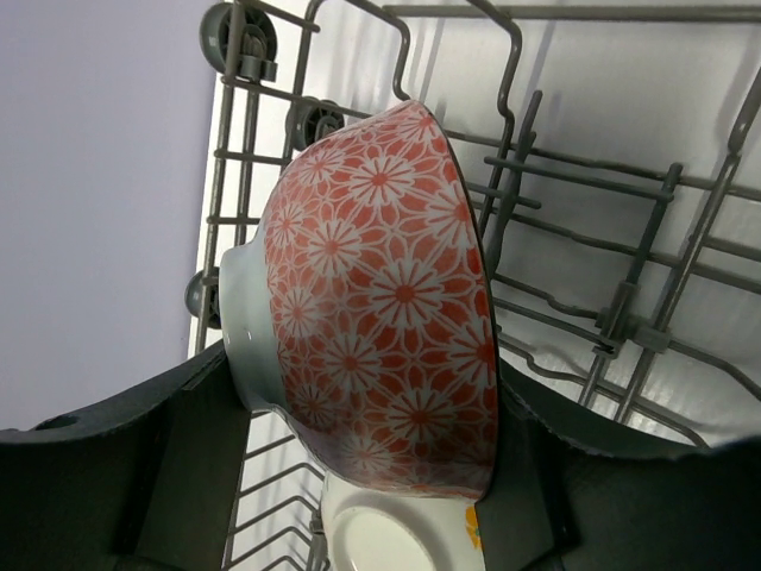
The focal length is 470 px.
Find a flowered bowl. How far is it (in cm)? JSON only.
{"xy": [358, 321], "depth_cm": 9.0}
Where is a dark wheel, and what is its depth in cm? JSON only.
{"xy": [194, 286], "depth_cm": 22.7}
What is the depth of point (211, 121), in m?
0.368
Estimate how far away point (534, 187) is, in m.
0.205
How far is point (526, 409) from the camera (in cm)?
8.6
